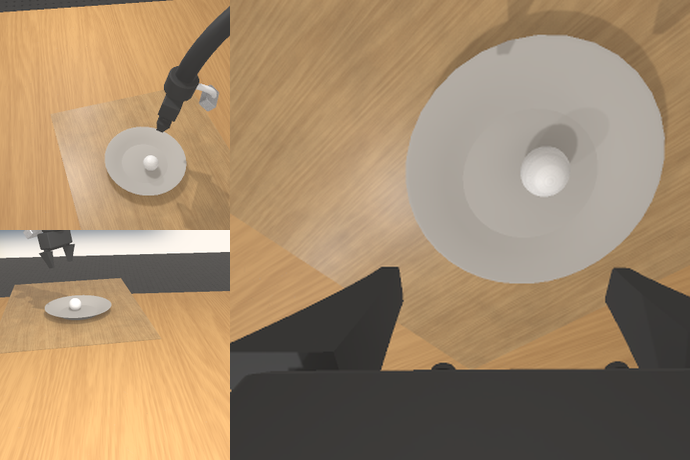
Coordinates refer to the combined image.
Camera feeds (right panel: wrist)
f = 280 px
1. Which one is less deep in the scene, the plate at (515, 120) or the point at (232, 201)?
the plate at (515, 120)
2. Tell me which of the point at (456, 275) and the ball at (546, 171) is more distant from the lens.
the point at (456, 275)
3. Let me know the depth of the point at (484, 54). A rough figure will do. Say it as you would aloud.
eighteen centimetres
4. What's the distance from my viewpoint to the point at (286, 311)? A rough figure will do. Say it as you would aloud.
thirty-six centimetres
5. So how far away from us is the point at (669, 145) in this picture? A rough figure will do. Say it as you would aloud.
twenty-three centimetres
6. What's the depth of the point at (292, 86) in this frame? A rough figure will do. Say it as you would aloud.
twenty-three centimetres
